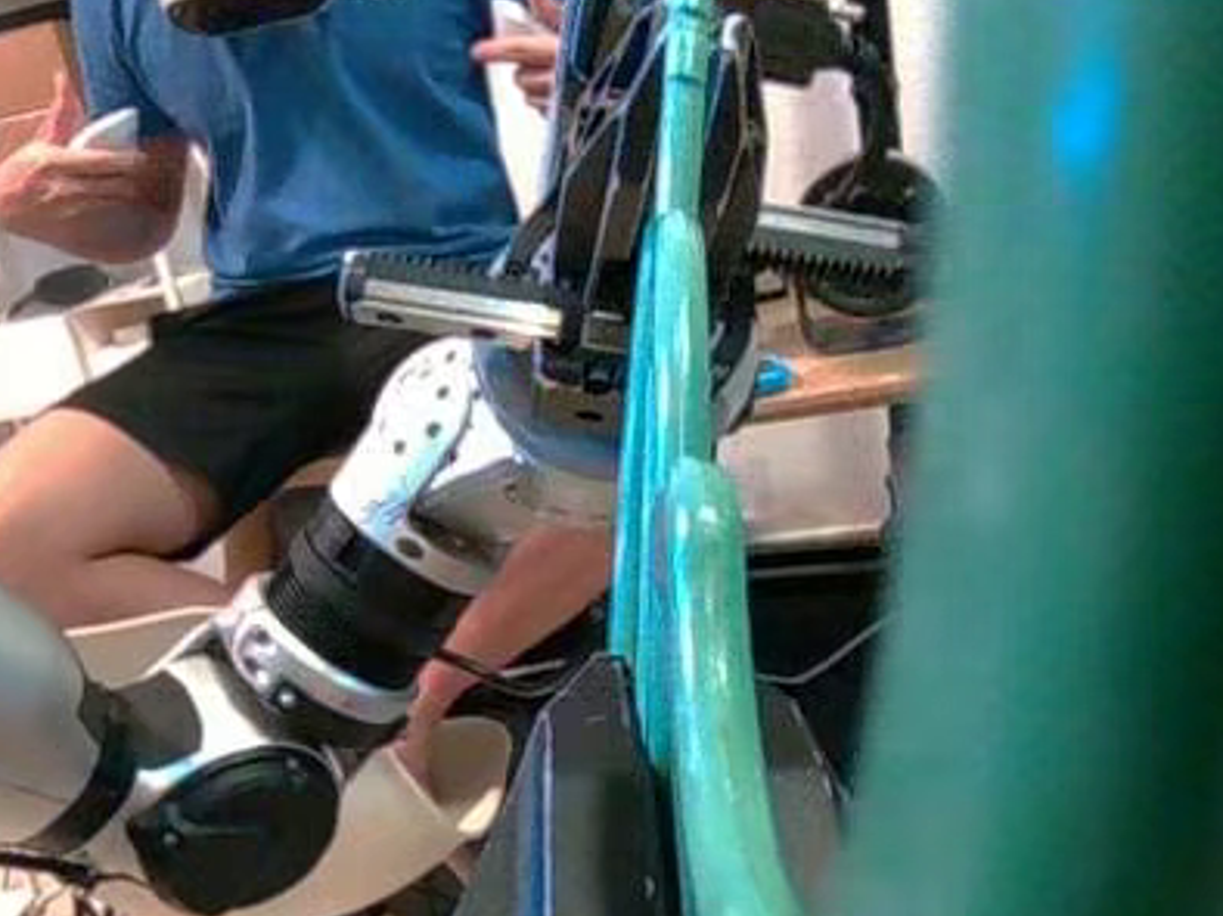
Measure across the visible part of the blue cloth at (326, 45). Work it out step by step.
Actual span ≈ 36.6 cm
Opposite edges: (86, 83), (488, 21)
Span in pixels = √((488 - 86)² + (83 - 21)²) = 407 px
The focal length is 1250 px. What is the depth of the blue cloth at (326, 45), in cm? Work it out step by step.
Distance = focal length · actual span / span in pixels = 1250 · 36.6 / 407 = 112.4 cm
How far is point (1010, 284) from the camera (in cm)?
6.6
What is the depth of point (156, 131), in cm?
112.7
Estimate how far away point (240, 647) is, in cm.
38.8
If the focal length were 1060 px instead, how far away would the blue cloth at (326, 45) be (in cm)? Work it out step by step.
Distance = focal length · actual span / span in pixels = 1060 · 36.6 / 407 = 95.3 cm
